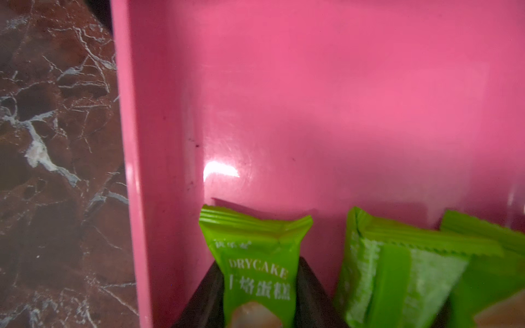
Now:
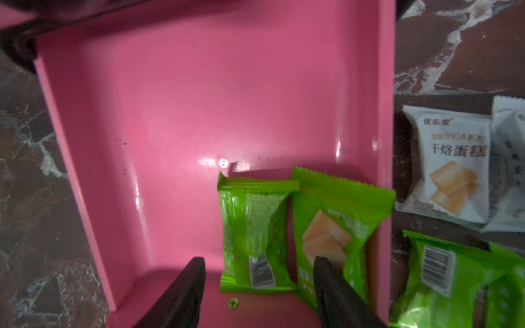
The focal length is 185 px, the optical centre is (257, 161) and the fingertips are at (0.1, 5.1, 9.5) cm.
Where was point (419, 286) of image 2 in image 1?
out of view
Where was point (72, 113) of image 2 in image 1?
[147, 90]
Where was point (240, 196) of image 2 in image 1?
[399, 251]
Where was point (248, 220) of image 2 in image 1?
[413, 290]
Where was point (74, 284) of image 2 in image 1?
[56, 325]
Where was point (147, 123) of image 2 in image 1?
[233, 122]
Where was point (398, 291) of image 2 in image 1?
out of view
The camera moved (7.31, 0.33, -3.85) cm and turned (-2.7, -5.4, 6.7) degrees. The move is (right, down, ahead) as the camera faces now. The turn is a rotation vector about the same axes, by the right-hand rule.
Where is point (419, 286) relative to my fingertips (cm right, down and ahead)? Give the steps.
Match in image 1: out of view, so can't triangulate
Depth ≈ 12.2 cm
Right of the camera ≈ 10.7 cm
Down from the camera ≈ 7.7 cm
Offset = (right, down, depth) − fingertips = (10.7, 7.7, 12.2) − (0.1, 5.1, 9.5) = (10.6, 2.6, 2.7) cm
Between the fingers? no
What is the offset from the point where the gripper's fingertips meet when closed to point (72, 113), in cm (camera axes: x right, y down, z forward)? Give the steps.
Match in image 1: (147, 90)
Lens distortion: small
Without the rotation = (147, 90) rotated by (2.7, 5.4, -6.7) degrees = (160, 96)
Disparity in x = 160 − 72 = 88 px
Pixels from centre = 160 − 257 = -97 px
Depth = (focal length × move right − pixels from centre × move ahead) ÷ disparity = (185 × 7.31 − (-97) × (-3.85)) ÷ 88 = (1352.35 − 373.45) ÷ 88 = 978.9 ÷ 88 = 11.1 cm
Right of the camera ≈ -11.2 cm
Down from the camera ≈ -2.7 cm
Offset = (right, down, depth) − fingertips = (-11.2, -2.7, 11.1) − (0.1, 5.1, 9.5) = (-11.3, -7.8, 1.6) cm
Between the fingers? no
